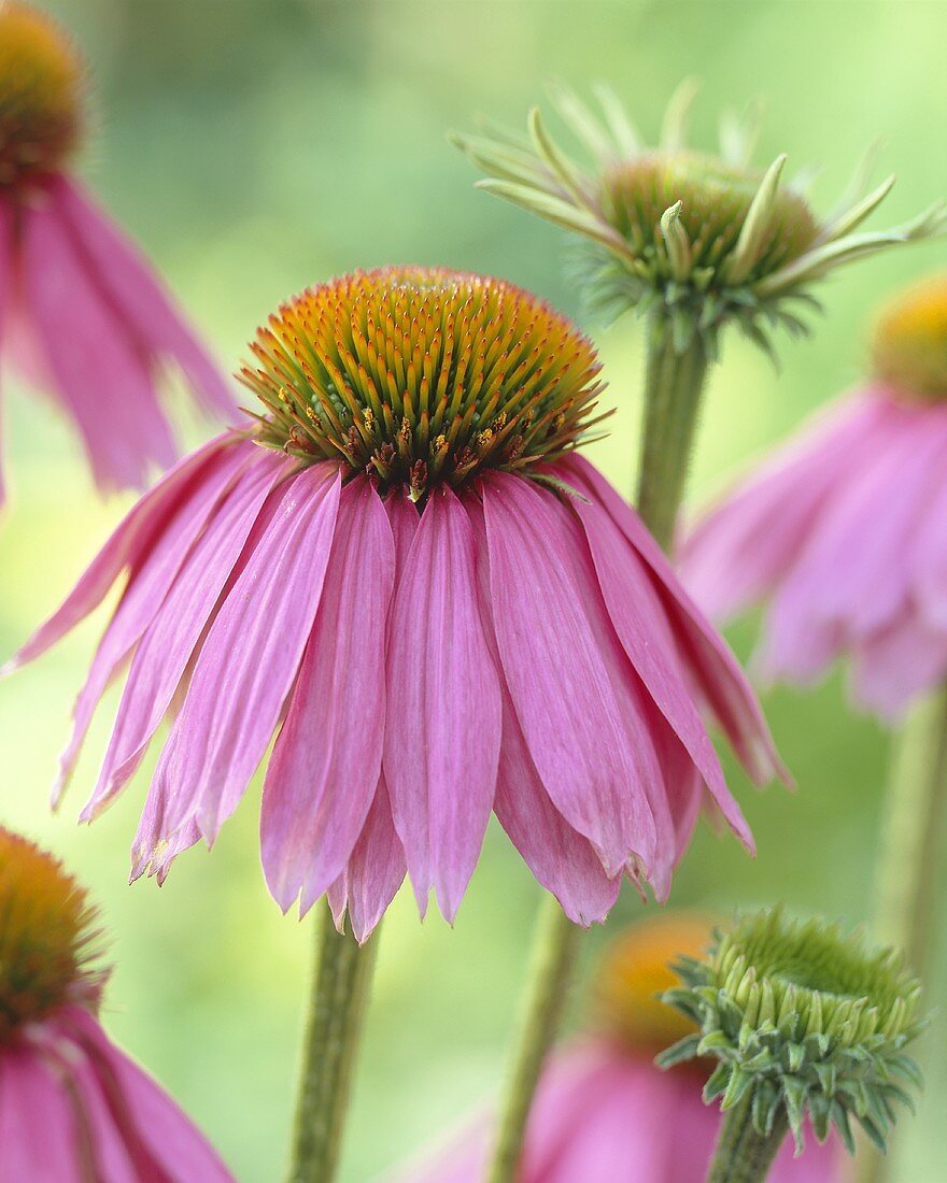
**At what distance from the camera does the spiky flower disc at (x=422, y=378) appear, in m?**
0.244 metres

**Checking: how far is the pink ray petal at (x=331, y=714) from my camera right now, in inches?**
8.8 inches

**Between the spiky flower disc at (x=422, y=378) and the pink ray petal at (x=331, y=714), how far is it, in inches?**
1.6 inches

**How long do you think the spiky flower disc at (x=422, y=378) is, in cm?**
3.5 centimetres

